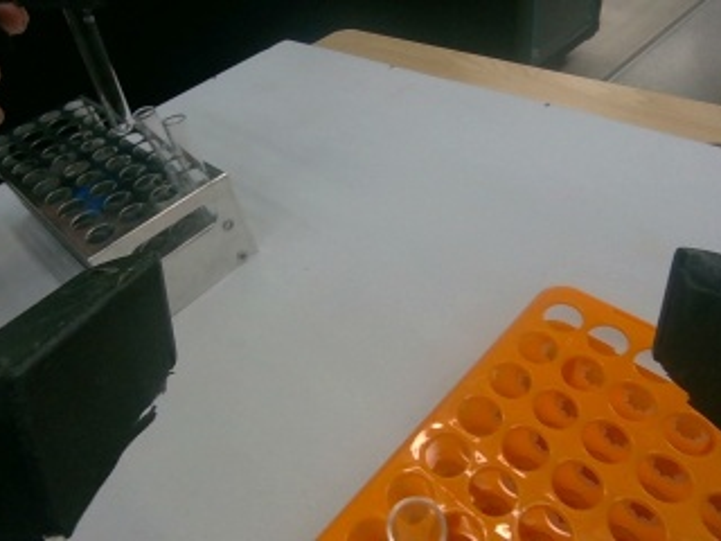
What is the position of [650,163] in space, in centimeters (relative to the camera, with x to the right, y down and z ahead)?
(22.8, -8.4, 37.6)

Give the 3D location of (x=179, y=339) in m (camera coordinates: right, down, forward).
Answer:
(-0.122, 0.046, 0.334)

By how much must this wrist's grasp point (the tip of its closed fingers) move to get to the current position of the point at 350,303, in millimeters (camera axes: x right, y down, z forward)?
(-19, 15, 218)

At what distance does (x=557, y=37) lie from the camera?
1697 millimetres

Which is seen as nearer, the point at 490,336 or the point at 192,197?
the point at 490,336

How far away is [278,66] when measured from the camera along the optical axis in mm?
625

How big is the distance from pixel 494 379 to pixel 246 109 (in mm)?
446

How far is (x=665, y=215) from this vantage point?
33.5 centimetres

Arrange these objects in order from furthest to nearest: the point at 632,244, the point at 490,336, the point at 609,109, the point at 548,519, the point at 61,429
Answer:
the point at 609,109, the point at 632,244, the point at 490,336, the point at 548,519, the point at 61,429

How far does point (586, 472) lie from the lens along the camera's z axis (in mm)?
185

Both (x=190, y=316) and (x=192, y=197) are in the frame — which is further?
(x=190, y=316)

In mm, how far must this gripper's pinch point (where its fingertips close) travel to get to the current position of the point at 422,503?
114

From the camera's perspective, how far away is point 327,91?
554 millimetres

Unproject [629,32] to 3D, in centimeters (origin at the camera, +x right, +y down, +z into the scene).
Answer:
(114.3, -101.0, 202.4)

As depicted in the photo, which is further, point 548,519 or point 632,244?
point 632,244

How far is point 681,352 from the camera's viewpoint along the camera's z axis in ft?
0.254

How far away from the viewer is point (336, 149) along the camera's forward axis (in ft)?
1.523

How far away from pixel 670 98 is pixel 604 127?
116 millimetres

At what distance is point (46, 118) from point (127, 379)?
1.545 feet

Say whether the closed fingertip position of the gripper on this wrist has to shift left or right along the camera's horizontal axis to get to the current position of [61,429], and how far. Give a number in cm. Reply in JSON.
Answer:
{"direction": "left", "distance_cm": 5.0}

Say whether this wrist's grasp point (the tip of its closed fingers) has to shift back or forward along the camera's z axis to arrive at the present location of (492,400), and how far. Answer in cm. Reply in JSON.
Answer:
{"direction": "forward", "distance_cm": 9.9}

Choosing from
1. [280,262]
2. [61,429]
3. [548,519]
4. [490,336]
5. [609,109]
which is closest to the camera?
[61,429]

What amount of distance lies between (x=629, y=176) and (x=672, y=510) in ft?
0.893

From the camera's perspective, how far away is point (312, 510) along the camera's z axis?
24.1 cm

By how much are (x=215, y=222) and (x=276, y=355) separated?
0.340 feet

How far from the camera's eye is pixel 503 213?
366 mm

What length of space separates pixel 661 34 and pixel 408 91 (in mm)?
2034
